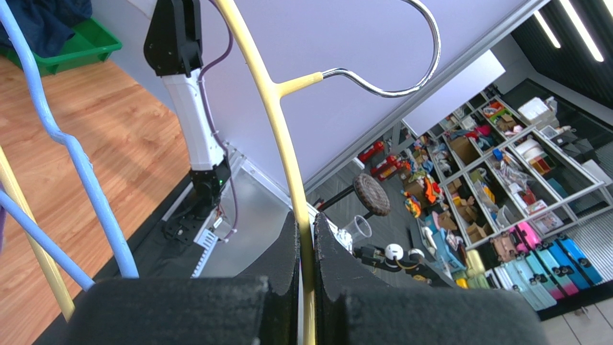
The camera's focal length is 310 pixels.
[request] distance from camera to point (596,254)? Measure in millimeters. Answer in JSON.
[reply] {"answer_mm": 3174}
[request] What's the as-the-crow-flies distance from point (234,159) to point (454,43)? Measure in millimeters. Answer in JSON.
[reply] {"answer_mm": 677}
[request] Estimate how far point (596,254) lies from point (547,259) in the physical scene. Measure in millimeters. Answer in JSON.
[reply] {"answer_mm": 498}
